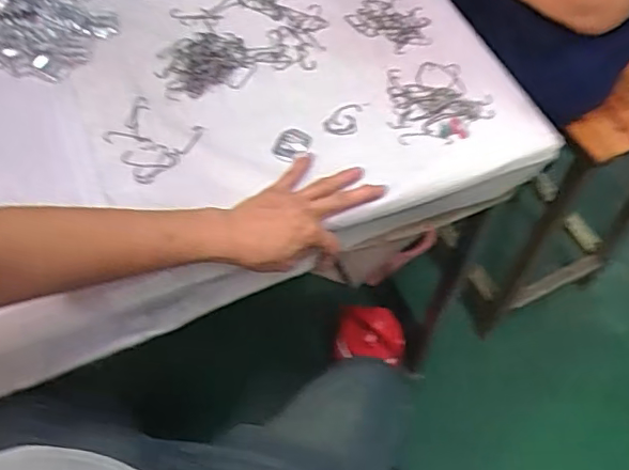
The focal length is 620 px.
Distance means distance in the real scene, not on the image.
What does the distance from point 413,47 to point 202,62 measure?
0.23 m

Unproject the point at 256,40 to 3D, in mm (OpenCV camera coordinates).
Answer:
(-65, -216, 683)

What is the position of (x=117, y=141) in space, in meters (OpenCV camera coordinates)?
(-0.197, -0.093, 0.615)

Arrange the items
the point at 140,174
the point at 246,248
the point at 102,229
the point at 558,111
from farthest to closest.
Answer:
the point at 558,111, the point at 140,174, the point at 246,248, the point at 102,229

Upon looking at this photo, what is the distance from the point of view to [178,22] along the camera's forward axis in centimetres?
70.7

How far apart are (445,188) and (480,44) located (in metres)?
0.20

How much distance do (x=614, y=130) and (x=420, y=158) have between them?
1.284 ft

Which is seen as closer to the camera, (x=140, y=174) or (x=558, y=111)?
(x=140, y=174)

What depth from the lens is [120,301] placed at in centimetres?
54.1

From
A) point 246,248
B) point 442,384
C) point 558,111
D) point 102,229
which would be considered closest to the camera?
point 102,229

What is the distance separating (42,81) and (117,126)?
0.12 metres

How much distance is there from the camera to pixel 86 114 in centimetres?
62.7

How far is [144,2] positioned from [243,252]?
1.254 ft

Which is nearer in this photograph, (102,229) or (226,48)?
(102,229)

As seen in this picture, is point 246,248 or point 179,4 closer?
point 246,248

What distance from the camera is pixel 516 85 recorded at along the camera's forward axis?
66.6 centimetres

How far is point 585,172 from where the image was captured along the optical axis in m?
0.92

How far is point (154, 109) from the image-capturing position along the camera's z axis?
632 mm

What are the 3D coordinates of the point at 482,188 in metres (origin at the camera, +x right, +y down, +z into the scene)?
(0.174, -0.048, 0.636)

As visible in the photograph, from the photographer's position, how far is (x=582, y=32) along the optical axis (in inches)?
26.49

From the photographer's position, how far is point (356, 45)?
0.70 m

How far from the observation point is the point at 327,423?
609 millimetres

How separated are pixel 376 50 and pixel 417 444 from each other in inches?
33.39
